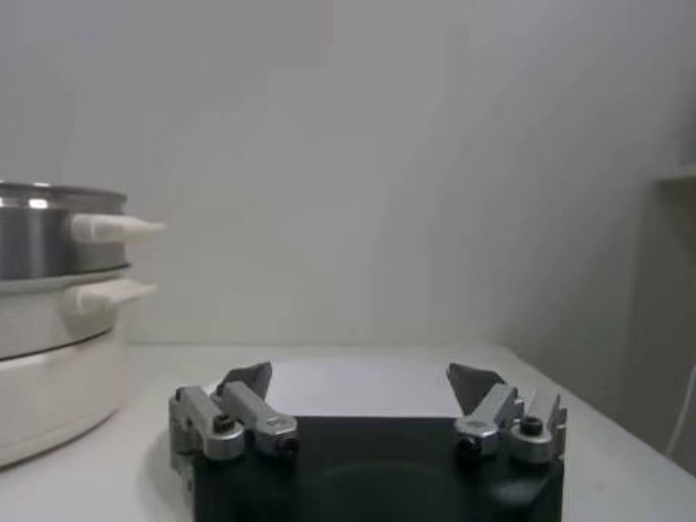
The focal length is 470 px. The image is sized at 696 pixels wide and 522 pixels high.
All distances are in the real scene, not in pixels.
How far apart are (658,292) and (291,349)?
632mm

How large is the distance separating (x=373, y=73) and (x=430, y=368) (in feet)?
1.482

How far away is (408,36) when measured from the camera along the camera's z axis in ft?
2.353

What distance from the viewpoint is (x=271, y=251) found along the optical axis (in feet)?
2.427

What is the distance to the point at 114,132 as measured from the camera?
707mm

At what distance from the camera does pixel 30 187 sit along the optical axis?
1.134 feet

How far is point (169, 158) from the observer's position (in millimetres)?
716

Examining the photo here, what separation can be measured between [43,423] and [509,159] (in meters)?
0.702

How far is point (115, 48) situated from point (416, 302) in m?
0.610

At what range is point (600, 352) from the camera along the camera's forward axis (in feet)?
2.633

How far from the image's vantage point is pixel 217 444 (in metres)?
0.140

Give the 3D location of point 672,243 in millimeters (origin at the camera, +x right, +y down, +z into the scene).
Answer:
(550, -30, 791)

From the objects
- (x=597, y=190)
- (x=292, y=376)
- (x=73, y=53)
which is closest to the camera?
(x=292, y=376)

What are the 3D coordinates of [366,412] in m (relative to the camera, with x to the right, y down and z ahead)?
(0.019, 0.155, 0.477)

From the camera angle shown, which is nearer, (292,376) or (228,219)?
(292,376)

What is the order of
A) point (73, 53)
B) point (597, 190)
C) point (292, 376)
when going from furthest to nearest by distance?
point (597, 190) → point (73, 53) → point (292, 376)

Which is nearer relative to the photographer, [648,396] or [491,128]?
[491,128]

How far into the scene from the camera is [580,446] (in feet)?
1.361

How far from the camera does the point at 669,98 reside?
762mm

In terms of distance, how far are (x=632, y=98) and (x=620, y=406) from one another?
1.713 ft

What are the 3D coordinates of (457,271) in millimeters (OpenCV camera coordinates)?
(179, 17, 766)

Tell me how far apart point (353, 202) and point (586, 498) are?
0.514 m

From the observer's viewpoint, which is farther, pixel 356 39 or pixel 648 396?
pixel 648 396
